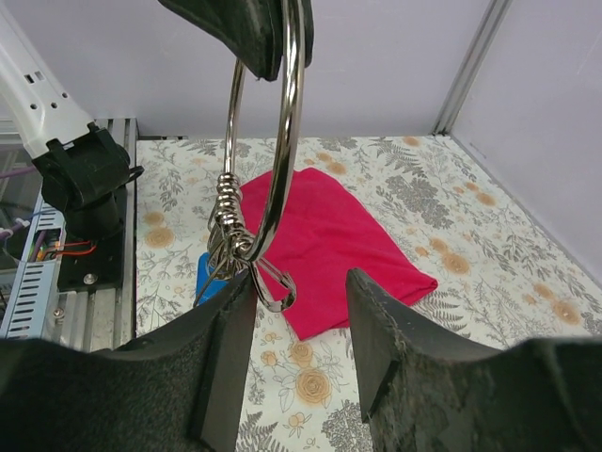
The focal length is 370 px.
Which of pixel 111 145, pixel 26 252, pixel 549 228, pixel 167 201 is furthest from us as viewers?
pixel 549 228

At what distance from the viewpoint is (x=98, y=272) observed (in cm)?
45.1

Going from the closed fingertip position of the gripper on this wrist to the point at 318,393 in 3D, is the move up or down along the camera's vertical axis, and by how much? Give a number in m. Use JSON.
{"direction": "down", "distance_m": 0.159}

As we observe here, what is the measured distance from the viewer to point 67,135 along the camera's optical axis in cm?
38.6

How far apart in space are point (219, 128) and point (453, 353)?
78.5 centimetres

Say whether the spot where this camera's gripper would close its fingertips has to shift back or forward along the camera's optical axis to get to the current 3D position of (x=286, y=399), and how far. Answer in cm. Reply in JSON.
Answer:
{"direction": "forward", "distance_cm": 24.1}

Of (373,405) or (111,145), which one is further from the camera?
(111,145)

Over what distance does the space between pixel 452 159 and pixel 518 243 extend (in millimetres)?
253

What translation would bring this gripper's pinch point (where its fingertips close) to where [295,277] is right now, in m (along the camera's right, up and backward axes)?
(-0.010, -0.044, -0.339)

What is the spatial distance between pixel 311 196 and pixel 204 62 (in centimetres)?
33.6

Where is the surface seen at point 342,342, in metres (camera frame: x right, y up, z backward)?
(0.047, -0.137, -0.449)

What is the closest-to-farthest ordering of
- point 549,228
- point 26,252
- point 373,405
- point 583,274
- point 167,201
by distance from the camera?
point 373,405 < point 26,252 < point 167,201 < point 583,274 < point 549,228

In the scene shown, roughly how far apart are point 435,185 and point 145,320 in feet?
1.889

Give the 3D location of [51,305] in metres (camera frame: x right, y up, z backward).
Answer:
(-0.291, -0.087, -0.419)

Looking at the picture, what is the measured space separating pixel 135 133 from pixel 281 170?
678 mm

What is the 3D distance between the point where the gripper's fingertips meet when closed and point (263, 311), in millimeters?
327

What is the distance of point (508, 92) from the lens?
0.762 meters

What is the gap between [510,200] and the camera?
73.9 cm

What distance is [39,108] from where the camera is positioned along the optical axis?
1.212ft

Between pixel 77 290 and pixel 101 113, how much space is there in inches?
16.09

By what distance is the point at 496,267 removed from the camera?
59.0cm

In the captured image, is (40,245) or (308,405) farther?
(40,245)

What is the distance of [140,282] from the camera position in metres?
0.461

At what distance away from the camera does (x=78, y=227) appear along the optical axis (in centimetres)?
45.8

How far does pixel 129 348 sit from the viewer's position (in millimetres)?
70

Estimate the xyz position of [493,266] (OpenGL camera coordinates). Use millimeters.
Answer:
(305, -59, -591)

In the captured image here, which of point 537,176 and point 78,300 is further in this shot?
point 537,176
